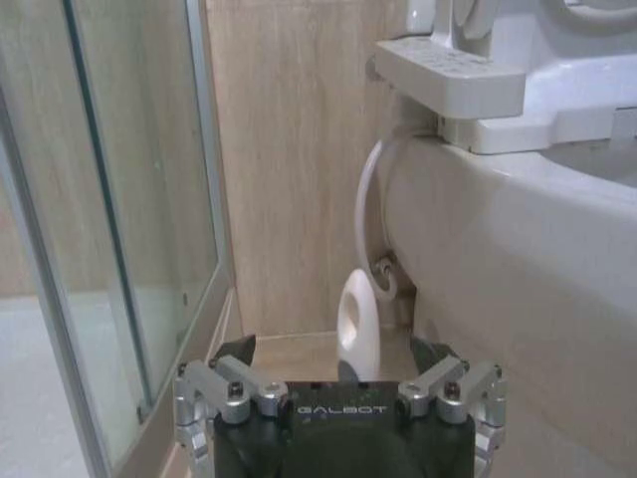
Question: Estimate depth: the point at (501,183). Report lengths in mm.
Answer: Its depth is about 317 mm.

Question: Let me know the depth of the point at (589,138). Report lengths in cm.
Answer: Roughly 40.1 cm.

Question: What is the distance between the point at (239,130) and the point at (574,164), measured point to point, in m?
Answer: Estimated: 0.564 m.

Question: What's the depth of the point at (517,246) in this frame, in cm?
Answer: Approximately 30.5 cm.

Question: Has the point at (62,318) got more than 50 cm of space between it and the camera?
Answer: no

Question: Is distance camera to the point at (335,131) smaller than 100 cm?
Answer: yes

